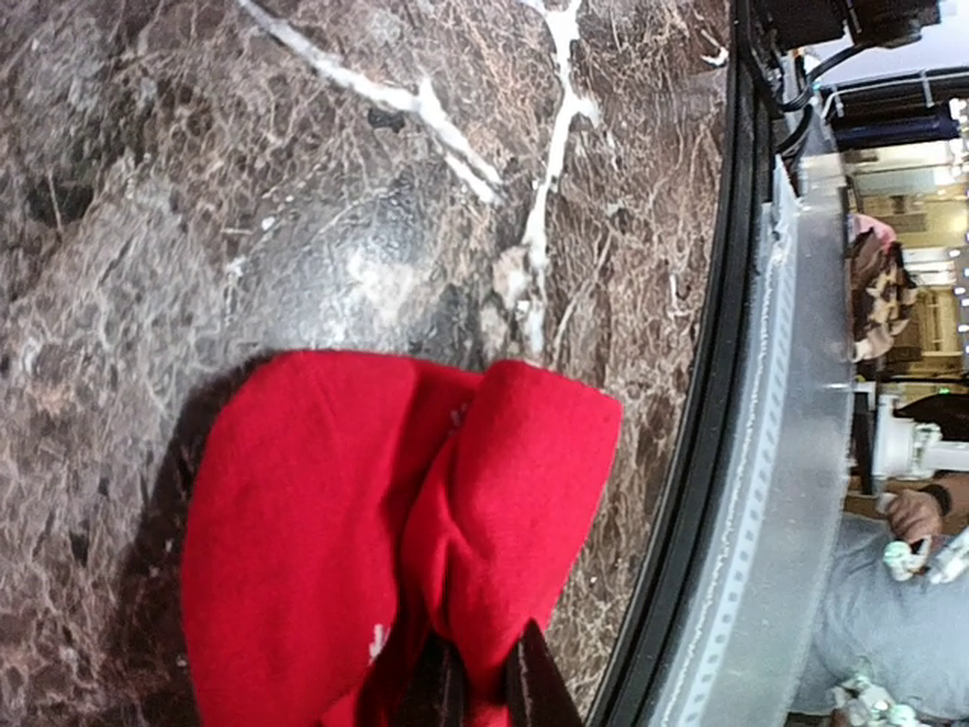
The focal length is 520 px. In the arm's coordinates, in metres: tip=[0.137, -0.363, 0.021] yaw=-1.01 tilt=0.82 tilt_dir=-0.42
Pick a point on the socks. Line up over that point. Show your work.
Socks: pixel (350, 517)
Where the gripper would land: (438, 613)
Gap right in the picture ≈ -0.025 m
Gap up in the picture ≈ 0.028 m
Picture right, in the arm's axes = (cos(yaw), sin(yaw)) = (cos(-1.01), sin(-1.01)) = (0.532, -0.847)
Picture up, in the arm's axes = (-sin(yaw), cos(yaw)) = (0.847, 0.532)
Move = gap right × picture right + gap up × picture up = -0.025 × (0.532, -0.847) + 0.028 × (0.847, 0.532) = (0.010, 0.036) m
New position = tip + move = (0.137, -0.363) + (0.010, 0.036) = (0.147, -0.327) m
Length of the move = √(0.010² + 0.036²) = 0.037 m
Lined up before the move (within 0.02 m)? 0.037 ≥ 0.02, so no
